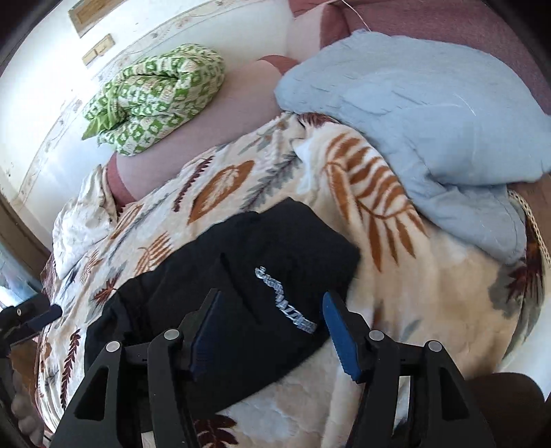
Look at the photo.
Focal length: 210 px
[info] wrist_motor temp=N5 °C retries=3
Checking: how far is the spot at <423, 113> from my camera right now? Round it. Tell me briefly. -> I'd estimate 6 inches.
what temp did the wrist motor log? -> N5 °C
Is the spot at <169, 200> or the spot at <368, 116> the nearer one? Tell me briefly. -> the spot at <368, 116>
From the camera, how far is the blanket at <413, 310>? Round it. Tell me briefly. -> Maybe 4 inches.
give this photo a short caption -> gripper reaching towards laundry on a sofa
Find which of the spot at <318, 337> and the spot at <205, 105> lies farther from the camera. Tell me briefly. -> It would be the spot at <205, 105>.
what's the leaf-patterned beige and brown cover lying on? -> it's draped over a sofa.
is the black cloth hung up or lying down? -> it's lying down, loosely spread out.
